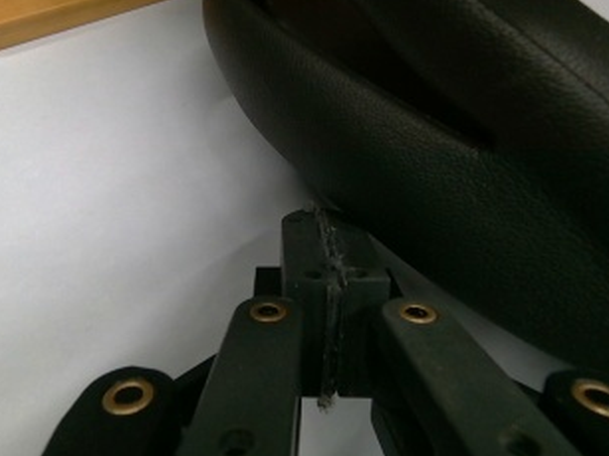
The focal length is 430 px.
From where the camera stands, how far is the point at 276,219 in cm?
13.8

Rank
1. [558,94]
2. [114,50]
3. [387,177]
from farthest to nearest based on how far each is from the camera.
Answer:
[114,50] > [387,177] > [558,94]

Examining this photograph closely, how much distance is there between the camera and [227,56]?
106mm

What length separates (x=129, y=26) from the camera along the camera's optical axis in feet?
0.552

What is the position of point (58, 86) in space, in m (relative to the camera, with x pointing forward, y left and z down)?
(0.149, 0.089, -0.051)

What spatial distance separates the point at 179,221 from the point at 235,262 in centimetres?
2.2

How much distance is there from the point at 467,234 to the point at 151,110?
11.3 centimetres

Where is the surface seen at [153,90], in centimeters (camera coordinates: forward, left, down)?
(15.5, 5.6, -5.1)

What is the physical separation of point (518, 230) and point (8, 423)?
0.126 meters

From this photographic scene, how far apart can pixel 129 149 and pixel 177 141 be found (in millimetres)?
16

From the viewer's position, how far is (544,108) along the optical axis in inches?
3.35

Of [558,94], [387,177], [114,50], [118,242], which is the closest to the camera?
[558,94]

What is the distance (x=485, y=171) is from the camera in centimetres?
9.5

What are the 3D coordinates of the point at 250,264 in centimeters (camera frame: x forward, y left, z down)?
(12.9, 1.6, 1.1)

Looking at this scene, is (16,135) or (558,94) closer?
(558,94)

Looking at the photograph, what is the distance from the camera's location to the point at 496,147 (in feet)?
0.307

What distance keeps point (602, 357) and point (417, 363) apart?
1.57 inches

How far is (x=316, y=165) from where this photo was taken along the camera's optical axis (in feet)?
0.314

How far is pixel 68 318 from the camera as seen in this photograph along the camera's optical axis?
113mm

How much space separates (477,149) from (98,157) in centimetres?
11.4

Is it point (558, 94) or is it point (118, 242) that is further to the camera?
point (118, 242)

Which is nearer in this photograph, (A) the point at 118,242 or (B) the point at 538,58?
(B) the point at 538,58

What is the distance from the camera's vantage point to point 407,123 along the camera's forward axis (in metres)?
0.100
